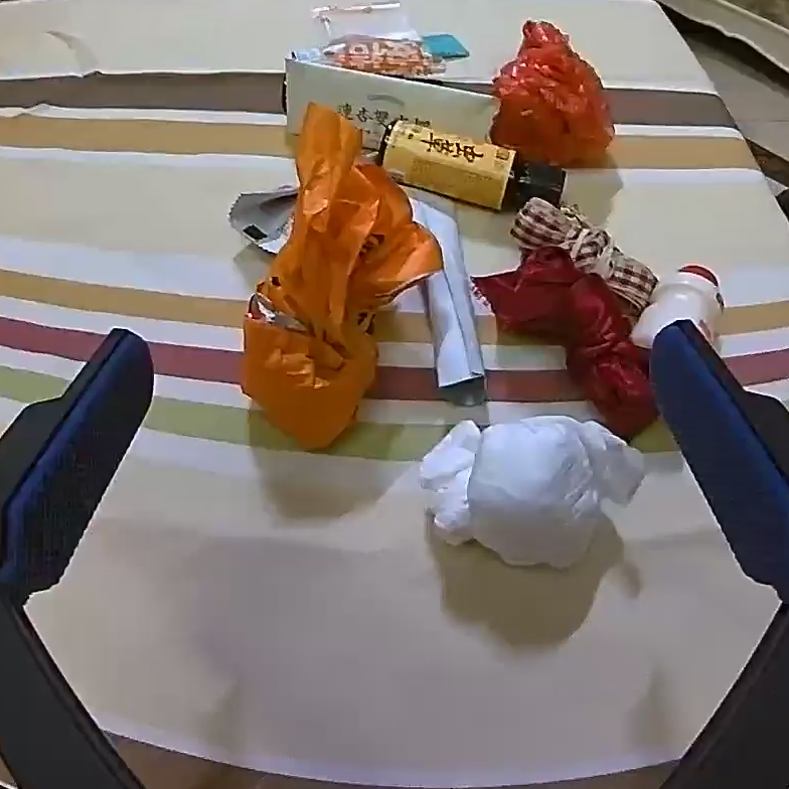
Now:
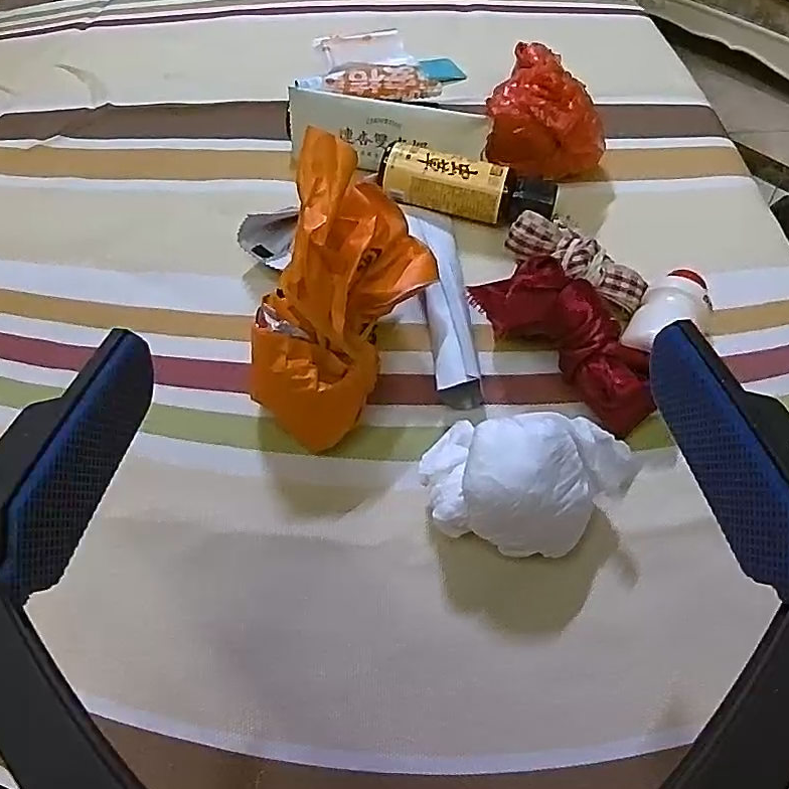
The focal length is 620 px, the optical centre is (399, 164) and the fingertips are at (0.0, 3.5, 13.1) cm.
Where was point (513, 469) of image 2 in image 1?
[523, 478]
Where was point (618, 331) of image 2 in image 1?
[628, 329]
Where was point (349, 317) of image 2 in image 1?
[348, 308]
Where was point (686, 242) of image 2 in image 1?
[695, 236]
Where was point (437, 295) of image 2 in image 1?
[439, 285]
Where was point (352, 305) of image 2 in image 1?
[351, 295]
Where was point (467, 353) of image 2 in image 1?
[471, 348]
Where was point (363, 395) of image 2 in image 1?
[361, 390]
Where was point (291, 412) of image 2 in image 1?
[284, 407]
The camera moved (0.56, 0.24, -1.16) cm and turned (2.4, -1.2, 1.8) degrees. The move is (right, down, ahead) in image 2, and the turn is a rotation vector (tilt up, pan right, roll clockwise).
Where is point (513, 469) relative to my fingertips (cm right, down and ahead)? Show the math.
Same point in image 1: (523, 478)
Lens distortion: too large to triangulate
Depth ≈ 13.2 cm
Right of the camera ≈ 2.7 cm
Down from the camera ≈ 7.2 cm
Offset = (right, down, depth) - fingertips = (2.7, 7.2, 13.2) - (0.0, 3.5, 13.1) = (2.7, 3.7, 0.1) cm
Between the fingers? no
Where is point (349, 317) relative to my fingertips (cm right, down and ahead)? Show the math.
Same point in image 1: (348, 308)
Lens distortion: small
Without the rotation = (348, 308) rotated by (-2.4, 1.2, -1.8) degrees = (366, 337)
Shift in y = 337 - 317 = 20 px
Pixels from centre = 337 - 164 = 173 px
Depth = (focal length * move down - pixels from centre * move ahead) / shift = (620 * 0.24 - 173 * (-1.16)) / 20 = (148.8 - (-200.68)) / 20 = 349.48 / 20 = 17.5 cm
Right of the camera = (x - centre x) * depth / focal length = (349 - 399) * 17.5 / 620 = -1.4 cm
Down from the camera = (y - centre y) * depth / focal length = (317 - 164) * 17.5 / 620 = 4.3 cm
Offset = (right, down, depth) - fingertips = (-1.4, 4.3, 17.5) - (0.0, 3.5, 13.1) = (-1.4, 0.8, 4.4) cm
Between the fingers? no
